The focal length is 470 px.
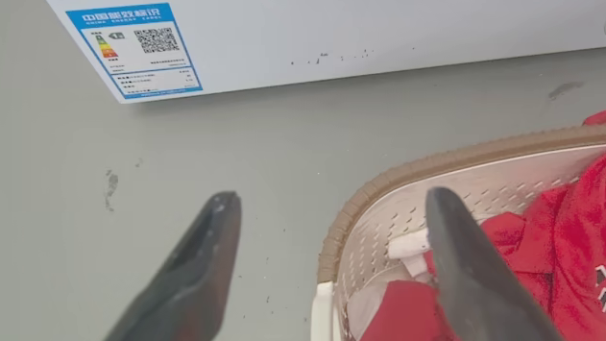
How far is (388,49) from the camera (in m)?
0.417

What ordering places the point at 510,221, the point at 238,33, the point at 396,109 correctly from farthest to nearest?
the point at 396,109
the point at 238,33
the point at 510,221

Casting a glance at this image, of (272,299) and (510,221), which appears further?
(272,299)

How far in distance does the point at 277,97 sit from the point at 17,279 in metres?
0.279

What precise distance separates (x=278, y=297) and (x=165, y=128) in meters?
0.199

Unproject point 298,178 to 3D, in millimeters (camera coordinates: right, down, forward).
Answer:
(-4, 7, 439)

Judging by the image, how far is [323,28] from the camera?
380 mm

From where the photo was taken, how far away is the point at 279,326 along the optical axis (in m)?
0.387

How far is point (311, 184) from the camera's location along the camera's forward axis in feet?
1.427

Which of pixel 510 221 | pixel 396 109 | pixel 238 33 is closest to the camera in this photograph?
pixel 510 221

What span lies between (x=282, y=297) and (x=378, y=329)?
104 millimetres

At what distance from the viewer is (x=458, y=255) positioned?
0.079 m

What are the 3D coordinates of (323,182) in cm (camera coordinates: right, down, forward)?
(1.9, 1.0, 43.5)

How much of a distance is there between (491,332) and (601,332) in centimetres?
30.0

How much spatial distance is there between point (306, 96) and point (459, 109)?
0.497 feet

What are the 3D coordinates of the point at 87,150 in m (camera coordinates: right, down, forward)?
(-0.204, -0.020, 0.467)

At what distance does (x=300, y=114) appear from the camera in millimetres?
465

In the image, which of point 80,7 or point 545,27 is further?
point 545,27

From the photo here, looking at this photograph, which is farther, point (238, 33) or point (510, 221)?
point (238, 33)

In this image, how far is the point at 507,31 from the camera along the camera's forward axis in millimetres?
410

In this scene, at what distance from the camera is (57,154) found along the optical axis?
0.468 m

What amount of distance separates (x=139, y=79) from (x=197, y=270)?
0.366 metres

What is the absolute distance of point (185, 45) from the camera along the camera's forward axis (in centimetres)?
38.2
